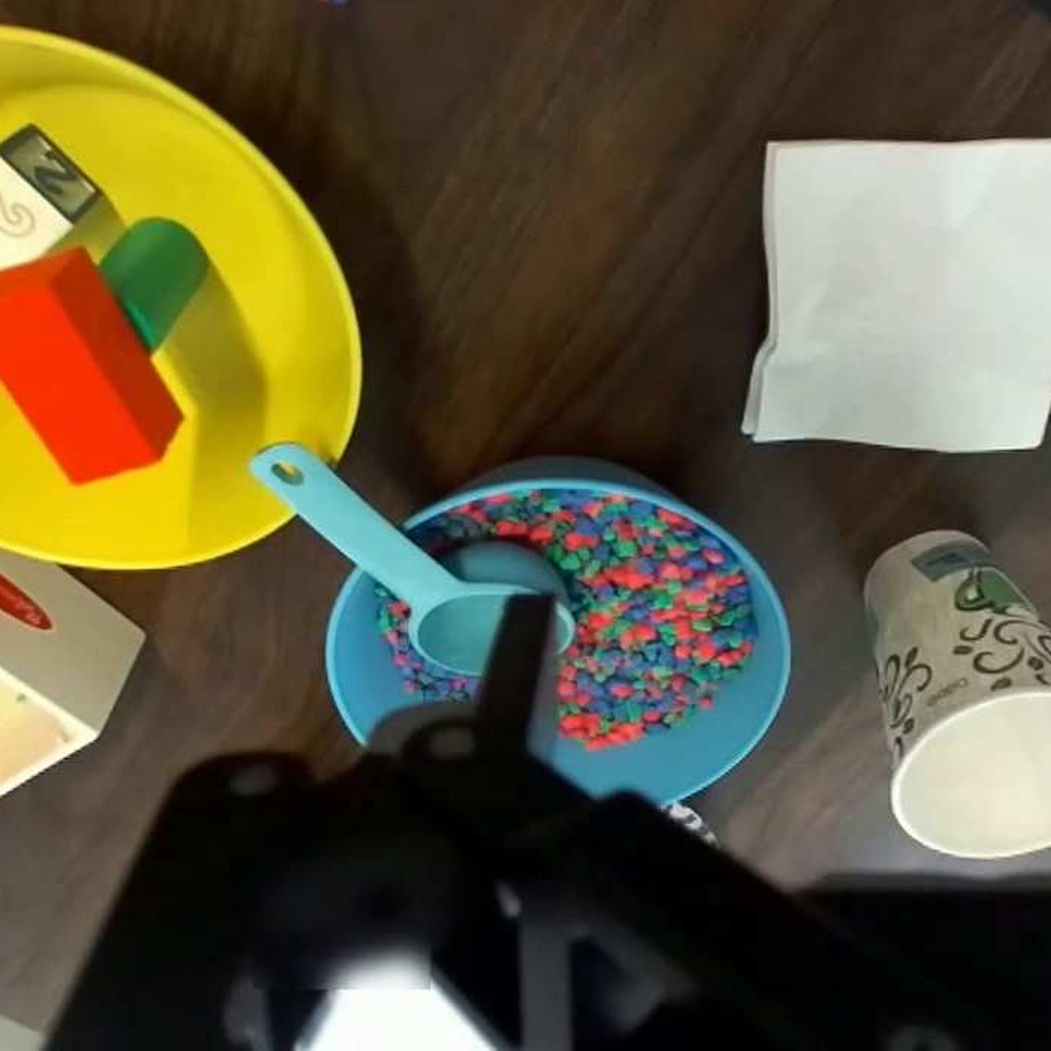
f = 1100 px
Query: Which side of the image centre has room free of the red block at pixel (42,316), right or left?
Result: right
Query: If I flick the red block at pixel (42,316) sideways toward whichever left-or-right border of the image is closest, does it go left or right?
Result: left
